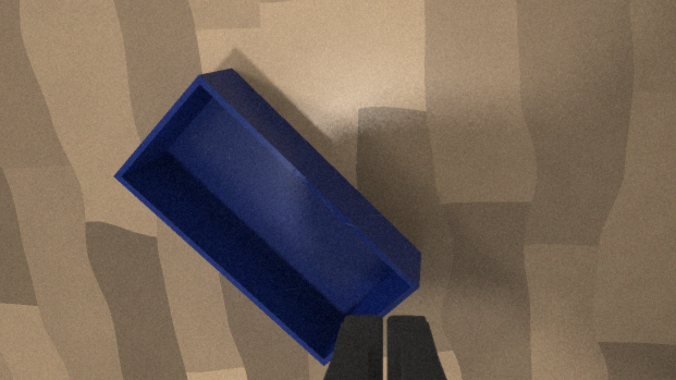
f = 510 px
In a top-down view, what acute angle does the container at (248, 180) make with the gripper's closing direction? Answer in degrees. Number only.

45

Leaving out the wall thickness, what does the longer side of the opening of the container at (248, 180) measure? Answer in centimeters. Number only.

7.1

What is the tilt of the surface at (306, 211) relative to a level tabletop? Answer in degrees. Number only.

0

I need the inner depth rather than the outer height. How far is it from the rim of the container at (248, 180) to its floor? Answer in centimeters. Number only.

1.9

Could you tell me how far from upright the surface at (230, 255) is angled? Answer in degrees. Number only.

0

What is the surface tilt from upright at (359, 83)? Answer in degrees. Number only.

90

